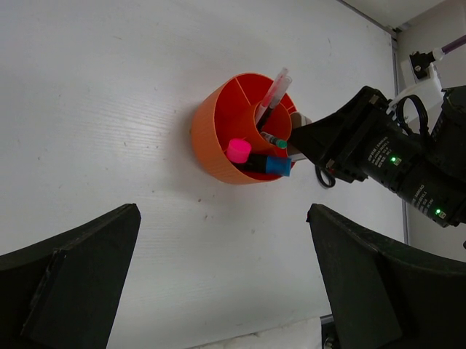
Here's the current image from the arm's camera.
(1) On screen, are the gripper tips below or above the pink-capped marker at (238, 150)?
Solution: below
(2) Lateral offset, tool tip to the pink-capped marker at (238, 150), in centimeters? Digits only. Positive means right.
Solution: 1.0
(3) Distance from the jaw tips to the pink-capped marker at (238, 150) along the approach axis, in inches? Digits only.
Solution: 5.5
